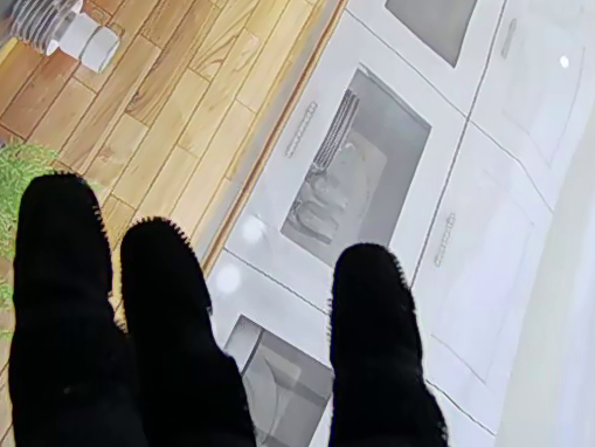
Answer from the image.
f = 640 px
Question: From point (500, 390), how far is point (277, 328)? (Unit: cm) Format: JSON
Answer: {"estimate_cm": 32.7}

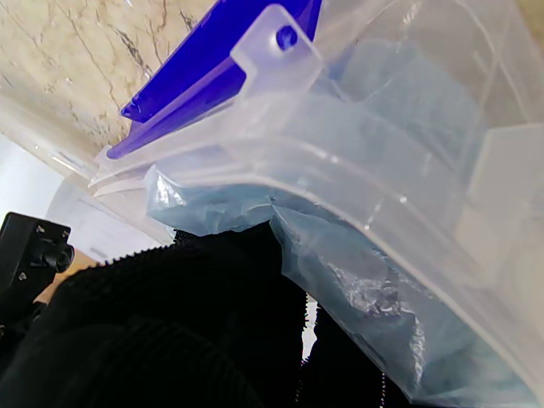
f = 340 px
Question: From point (488, 109), how far is point (62, 94)? (Unit: cm) Format: JSON
Answer: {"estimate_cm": 32.0}

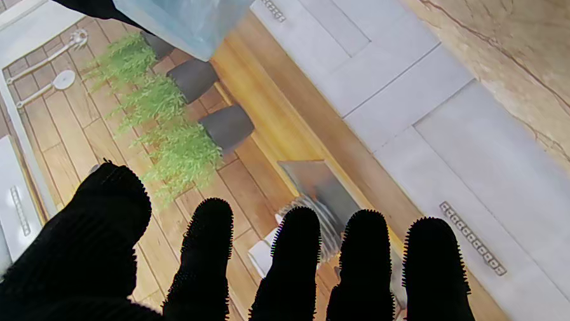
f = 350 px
Question: From point (126, 71), how far is point (166, 72)? (Unit: cm) Format: JSON
Answer: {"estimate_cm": 5.6}

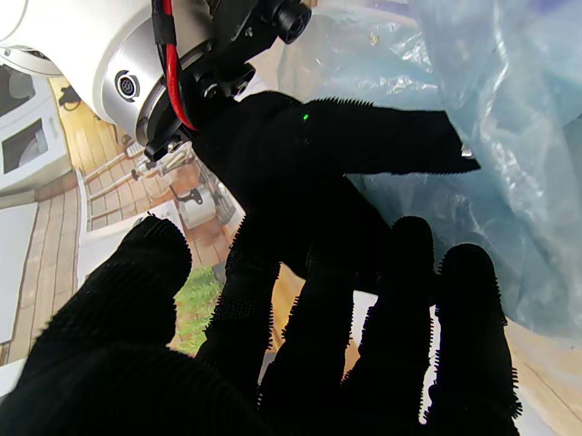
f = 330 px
Question: From point (253, 170), how far is point (188, 68)? (Unit: cm) Format: JSON
Answer: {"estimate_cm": 5.8}

